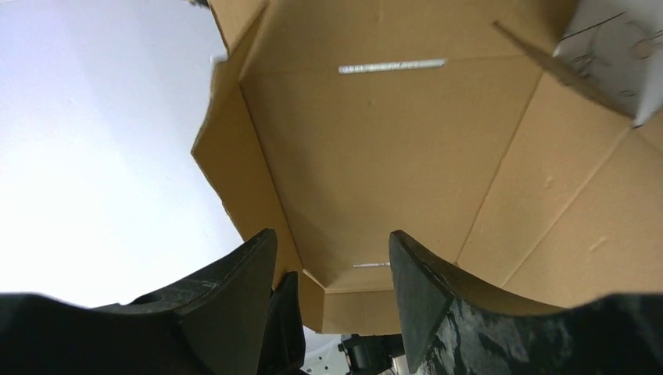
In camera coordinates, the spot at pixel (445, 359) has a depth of 7.6 centimetres.
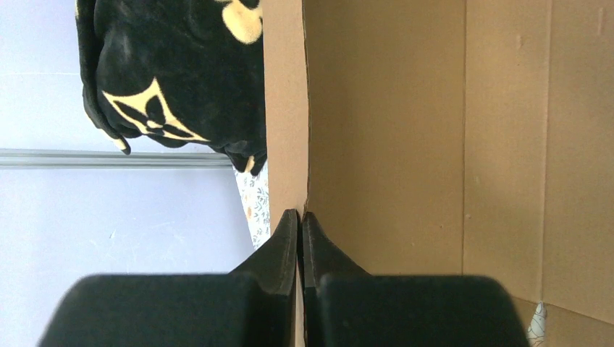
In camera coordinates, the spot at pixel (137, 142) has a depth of 71.7 centimetres.
